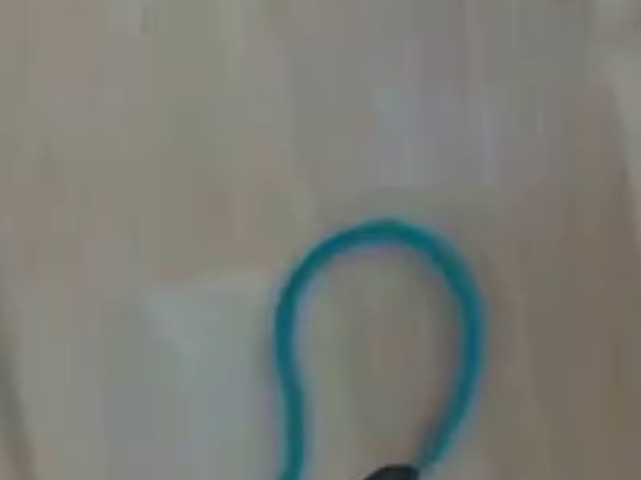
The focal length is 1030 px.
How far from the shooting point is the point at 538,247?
0.452 ft

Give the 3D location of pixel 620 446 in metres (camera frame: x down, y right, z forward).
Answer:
(0.028, 0.041, 0.135)

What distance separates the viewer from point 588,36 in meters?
0.135

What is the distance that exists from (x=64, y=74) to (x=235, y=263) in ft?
0.117

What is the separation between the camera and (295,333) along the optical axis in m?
0.149

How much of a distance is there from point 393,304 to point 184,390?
33 mm

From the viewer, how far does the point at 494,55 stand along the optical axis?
0.139 m

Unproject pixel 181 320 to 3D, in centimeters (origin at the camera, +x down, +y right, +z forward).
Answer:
(1.2, -1.9, 15.4)

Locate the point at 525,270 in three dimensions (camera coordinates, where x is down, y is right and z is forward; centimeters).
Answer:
(0.4, 2.8, 13.8)

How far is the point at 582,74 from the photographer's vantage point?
13.6cm

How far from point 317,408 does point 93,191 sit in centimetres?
4.4

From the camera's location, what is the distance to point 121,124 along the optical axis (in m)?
0.156

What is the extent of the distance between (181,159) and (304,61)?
0.022m

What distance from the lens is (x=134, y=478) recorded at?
6.18 inches

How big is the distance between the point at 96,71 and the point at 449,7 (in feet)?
0.166

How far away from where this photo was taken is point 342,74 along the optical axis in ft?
0.478

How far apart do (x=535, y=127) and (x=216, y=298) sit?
51 mm

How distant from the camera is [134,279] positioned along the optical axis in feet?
0.512
